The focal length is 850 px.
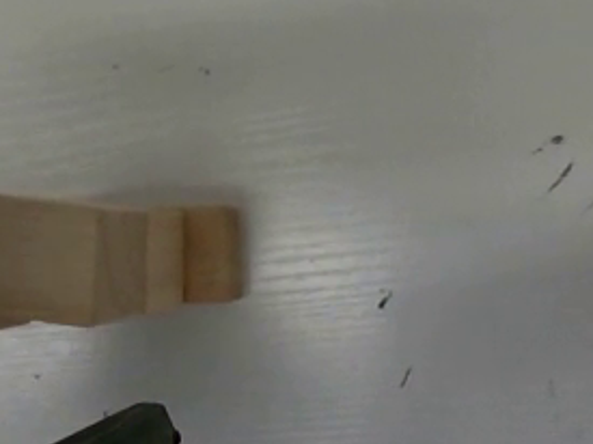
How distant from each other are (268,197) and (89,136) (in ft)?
0.20

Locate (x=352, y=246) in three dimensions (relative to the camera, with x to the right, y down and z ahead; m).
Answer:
(0.018, 0.008, 0.274)

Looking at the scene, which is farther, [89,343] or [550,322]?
[89,343]

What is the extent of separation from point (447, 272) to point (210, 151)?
0.281 feet

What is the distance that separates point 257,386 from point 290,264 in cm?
4.2

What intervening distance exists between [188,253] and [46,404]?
7.8cm

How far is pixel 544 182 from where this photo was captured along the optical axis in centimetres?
26.0

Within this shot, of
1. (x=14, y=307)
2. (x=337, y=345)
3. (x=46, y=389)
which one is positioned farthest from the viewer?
(x=46, y=389)

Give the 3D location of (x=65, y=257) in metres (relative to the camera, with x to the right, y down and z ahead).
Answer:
(-0.055, 0.009, 0.216)

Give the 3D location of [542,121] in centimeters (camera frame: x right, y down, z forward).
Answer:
(7.6, -3.1, 26.0)

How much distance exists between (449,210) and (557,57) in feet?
0.19

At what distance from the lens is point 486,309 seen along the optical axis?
26.4 cm

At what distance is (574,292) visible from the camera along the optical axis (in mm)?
257

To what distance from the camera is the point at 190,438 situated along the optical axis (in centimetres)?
28.7

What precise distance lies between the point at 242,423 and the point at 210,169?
0.275 ft

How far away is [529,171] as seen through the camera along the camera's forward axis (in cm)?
26.1

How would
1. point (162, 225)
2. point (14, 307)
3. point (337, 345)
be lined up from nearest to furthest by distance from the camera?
point (14, 307), point (162, 225), point (337, 345)

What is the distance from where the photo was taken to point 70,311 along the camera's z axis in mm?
216

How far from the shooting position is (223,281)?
272 mm

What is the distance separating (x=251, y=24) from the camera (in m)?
0.28

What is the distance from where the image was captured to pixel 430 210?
268 millimetres

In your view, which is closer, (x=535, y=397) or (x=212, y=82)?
(x=535, y=397)

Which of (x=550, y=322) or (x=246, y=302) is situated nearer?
(x=550, y=322)
